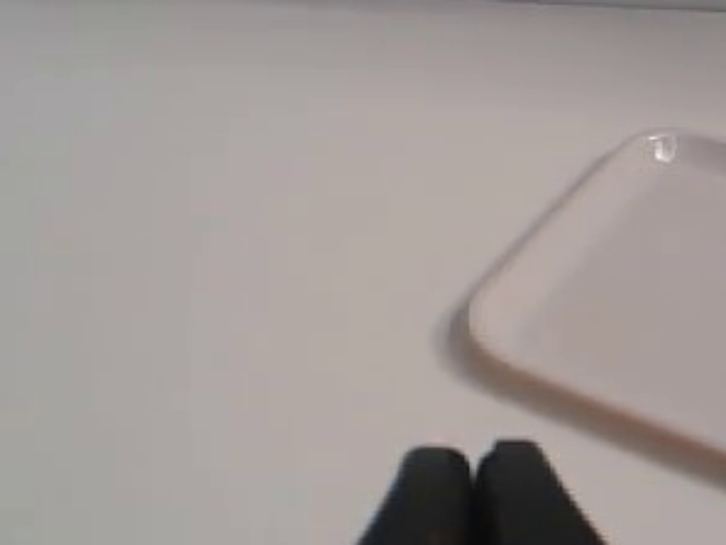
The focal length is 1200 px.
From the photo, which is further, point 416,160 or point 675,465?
point 416,160

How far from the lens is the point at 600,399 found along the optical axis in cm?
38.4

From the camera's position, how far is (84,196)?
1.623ft

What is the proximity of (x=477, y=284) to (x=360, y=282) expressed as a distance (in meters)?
0.043

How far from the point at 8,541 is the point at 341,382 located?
111 mm

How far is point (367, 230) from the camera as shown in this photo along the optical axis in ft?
1.541

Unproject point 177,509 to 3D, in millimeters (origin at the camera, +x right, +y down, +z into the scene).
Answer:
(-53, 68, 354)

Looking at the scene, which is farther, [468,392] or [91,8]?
[91,8]

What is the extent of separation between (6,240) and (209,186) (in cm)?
8.1

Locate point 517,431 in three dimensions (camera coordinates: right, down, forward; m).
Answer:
(0.049, 0.050, 0.377)

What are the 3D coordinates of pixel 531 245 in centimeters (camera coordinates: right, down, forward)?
(6.5, -1.0, 45.7)

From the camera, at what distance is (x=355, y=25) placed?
2.055 ft

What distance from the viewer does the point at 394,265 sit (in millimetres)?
451

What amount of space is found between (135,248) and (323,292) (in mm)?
78

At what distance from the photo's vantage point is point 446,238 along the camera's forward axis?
46.6 cm

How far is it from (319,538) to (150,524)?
4.8 centimetres

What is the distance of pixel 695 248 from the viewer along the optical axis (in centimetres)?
45.4

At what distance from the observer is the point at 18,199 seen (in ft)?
1.620

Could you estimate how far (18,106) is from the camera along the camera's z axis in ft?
1.830

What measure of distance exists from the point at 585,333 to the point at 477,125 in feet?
0.504

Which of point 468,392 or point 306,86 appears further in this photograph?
point 306,86
